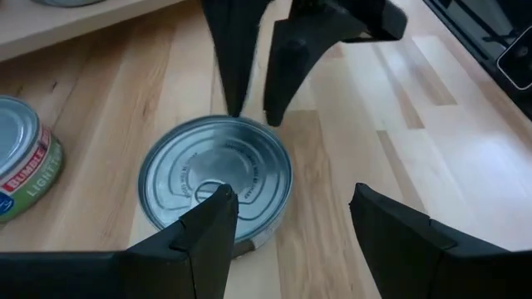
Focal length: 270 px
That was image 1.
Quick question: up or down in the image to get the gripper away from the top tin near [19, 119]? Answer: down
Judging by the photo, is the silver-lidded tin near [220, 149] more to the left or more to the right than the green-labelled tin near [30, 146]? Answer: right
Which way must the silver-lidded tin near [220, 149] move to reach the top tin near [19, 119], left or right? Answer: left
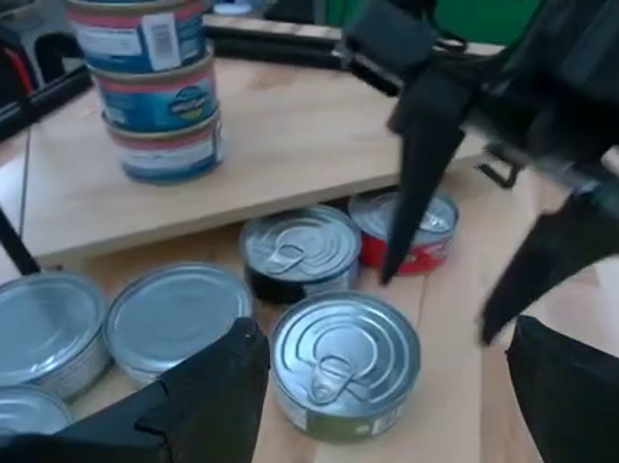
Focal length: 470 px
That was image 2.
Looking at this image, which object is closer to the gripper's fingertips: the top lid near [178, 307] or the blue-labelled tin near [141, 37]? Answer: the top lid
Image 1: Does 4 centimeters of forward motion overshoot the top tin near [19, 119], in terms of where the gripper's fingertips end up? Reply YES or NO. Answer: NO
